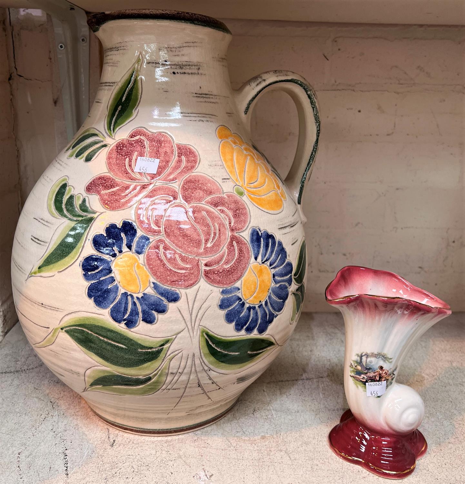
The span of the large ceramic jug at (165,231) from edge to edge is 25.5 cm.
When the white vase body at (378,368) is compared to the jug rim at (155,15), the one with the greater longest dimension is the white vase body.
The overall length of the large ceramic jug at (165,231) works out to 37.6 cm.
